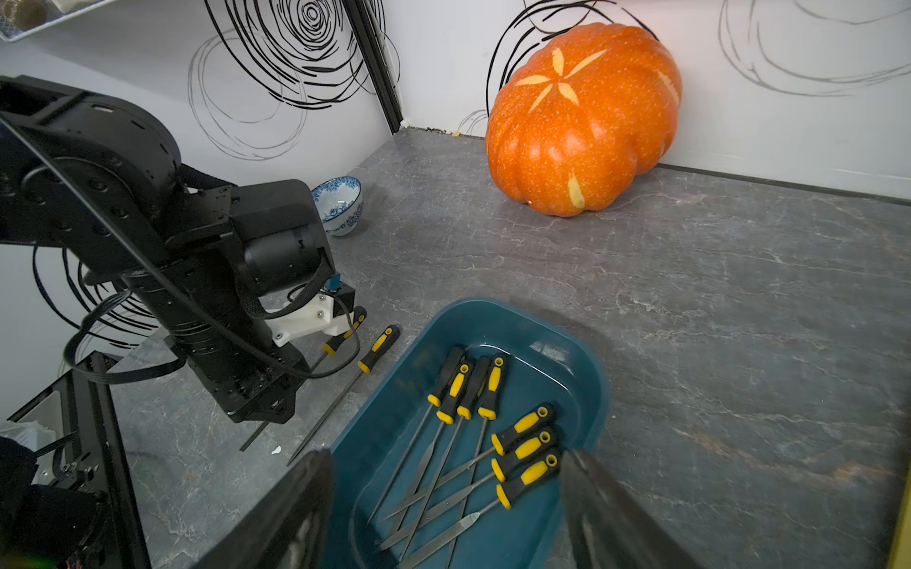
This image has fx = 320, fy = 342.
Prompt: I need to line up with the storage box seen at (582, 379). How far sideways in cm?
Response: Right by 11.5 centimetres.

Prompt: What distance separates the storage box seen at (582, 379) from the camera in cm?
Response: About 27.2 centimetres.

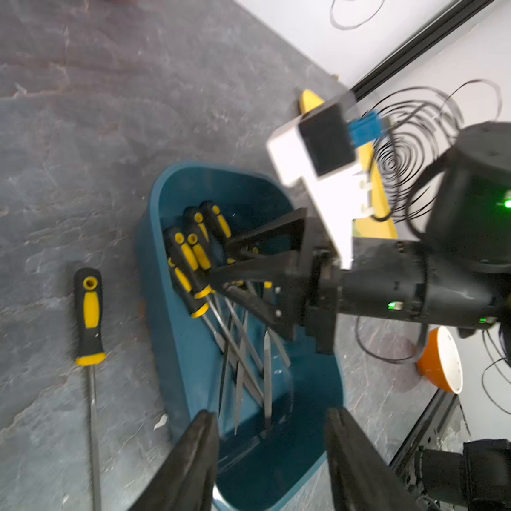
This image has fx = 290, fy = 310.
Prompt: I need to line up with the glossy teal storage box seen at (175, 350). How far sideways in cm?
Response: Left by 6.0 centimetres.

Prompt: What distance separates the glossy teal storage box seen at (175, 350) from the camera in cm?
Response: About 17.8 centimetres.

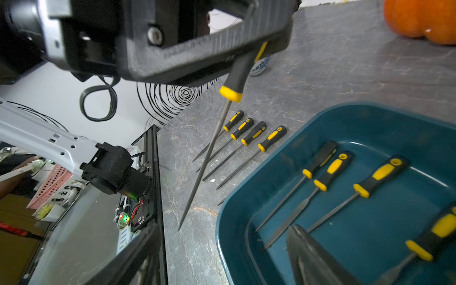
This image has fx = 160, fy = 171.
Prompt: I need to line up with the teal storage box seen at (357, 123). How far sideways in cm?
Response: Right by 17.7 centimetres.

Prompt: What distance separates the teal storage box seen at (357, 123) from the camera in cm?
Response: About 21.1 centimetres.

